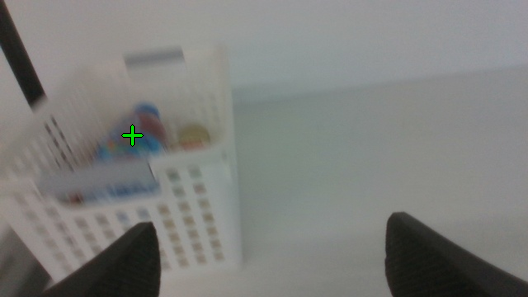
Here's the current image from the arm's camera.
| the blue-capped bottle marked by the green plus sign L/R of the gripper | left |
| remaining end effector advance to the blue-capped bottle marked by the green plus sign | 25.2cm |
